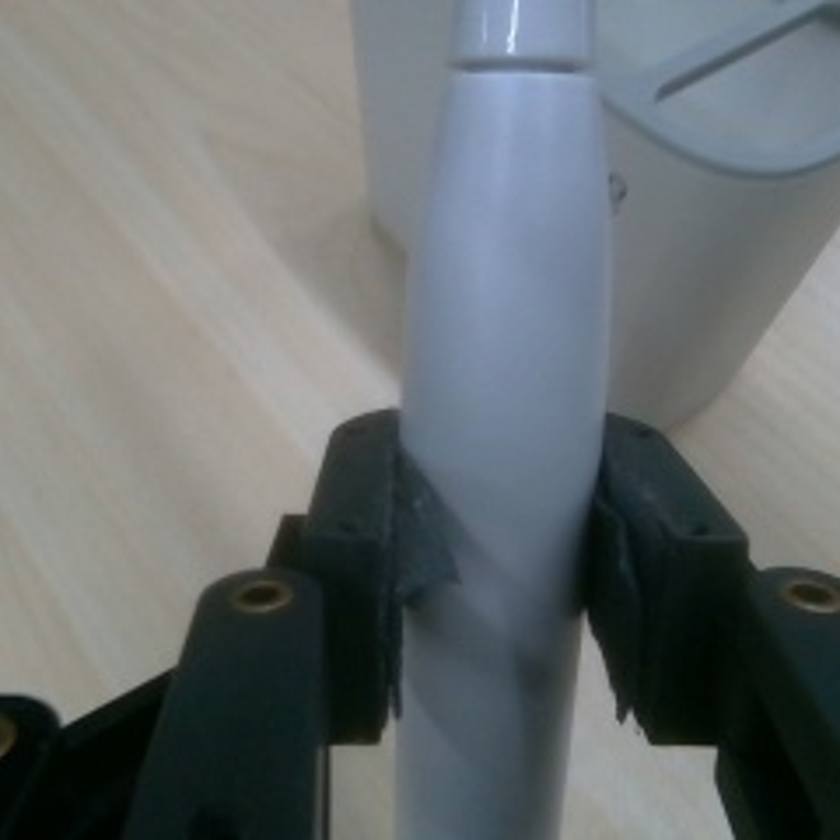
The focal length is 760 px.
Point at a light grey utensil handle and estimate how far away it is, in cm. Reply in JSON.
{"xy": [505, 316], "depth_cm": 8.2}
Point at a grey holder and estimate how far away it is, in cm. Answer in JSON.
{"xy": [729, 225], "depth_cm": 15.3}
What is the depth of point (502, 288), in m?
0.081
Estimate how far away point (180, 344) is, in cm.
25.6
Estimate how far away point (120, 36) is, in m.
0.341
